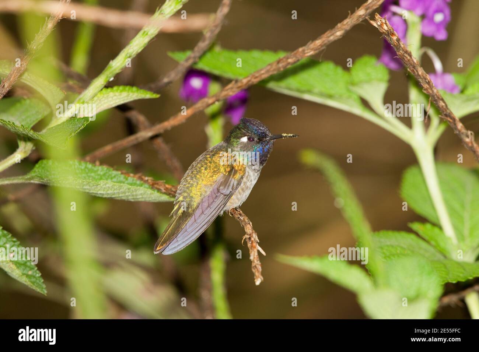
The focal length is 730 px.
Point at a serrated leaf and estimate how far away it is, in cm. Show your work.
Location: (287, 79)
Edge pixels: (168, 53), (358, 97)
Span in the image = sqrt((358 - 168)^2 + (97 - 53)^2) = 195 px
Actual span ≈ 8.2 cm
Distance from the camera = focal length * actual span / span in the image = 730 * 8.2 / 195 = 30.7 cm
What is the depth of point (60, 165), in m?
0.224
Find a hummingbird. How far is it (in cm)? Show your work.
Location: (217, 182)
Edge pixels: (156, 253), (266, 126)
Span in the image = sqrt((266 - 156)^2 + (253 - 126)^2) = 168 px
Actual span ≈ 6.9 cm
Distance from the camera = focal length * actual span / span in the image = 730 * 6.9 / 168 = 30.0 cm
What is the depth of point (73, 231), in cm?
19.9
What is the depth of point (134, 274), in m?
0.393
